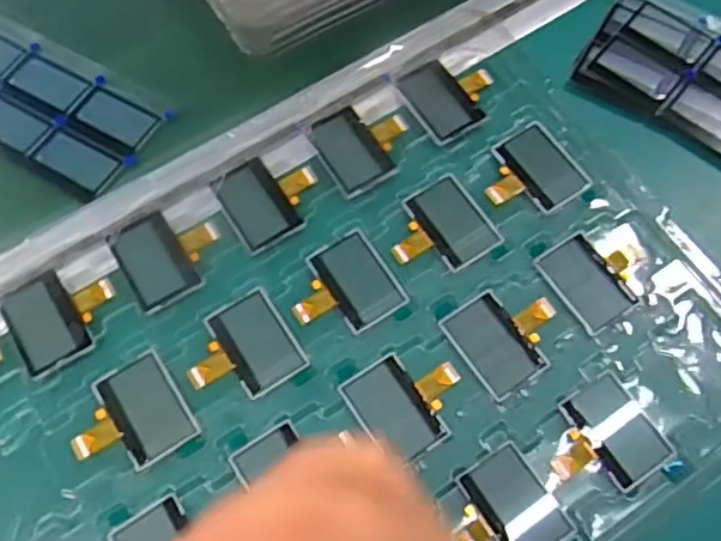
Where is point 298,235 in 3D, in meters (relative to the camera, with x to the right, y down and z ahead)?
(-0.030, -0.017, 0.348)

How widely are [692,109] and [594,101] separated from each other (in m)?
0.053

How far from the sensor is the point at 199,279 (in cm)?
34.2

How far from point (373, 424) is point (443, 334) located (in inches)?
2.07

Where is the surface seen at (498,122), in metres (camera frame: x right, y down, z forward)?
(0.073, -0.078, 0.366)

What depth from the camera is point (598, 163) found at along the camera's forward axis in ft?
1.162

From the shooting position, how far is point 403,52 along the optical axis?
15.28 inches

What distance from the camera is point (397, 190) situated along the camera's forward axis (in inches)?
13.93

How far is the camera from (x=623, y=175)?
1.154 feet

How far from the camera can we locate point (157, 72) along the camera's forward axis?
1.328ft

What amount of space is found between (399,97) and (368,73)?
0.023 m

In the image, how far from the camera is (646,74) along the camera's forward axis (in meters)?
0.372

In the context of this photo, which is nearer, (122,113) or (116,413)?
(116,413)

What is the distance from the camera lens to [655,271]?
330 millimetres

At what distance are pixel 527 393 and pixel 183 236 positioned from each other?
18.2 cm

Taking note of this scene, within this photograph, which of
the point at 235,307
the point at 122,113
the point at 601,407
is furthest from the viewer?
the point at 122,113

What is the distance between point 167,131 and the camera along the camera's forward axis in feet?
1.265

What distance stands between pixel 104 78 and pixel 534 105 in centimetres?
23.7

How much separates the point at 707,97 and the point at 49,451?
36.8 cm

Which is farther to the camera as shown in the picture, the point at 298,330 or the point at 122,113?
the point at 122,113

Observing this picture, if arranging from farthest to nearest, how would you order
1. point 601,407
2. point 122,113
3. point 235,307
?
point 122,113
point 235,307
point 601,407

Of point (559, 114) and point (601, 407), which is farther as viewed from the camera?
point (559, 114)

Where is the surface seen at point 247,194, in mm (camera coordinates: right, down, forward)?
(-56, -38, 358)
